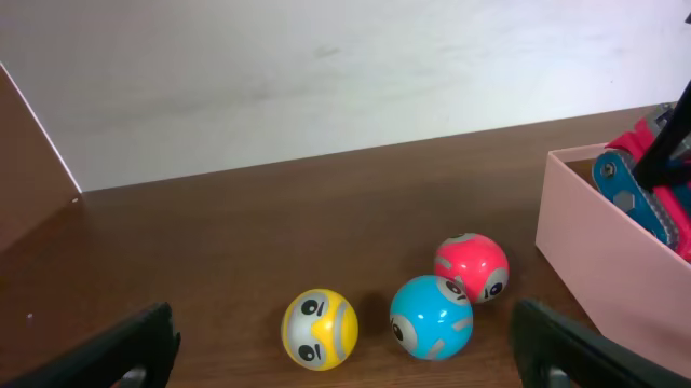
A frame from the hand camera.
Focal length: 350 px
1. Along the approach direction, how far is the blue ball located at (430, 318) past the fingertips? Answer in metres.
about 0.102 metres
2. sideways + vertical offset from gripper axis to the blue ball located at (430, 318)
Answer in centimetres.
right: 5.6 centimetres and down: 10.4 centimetres
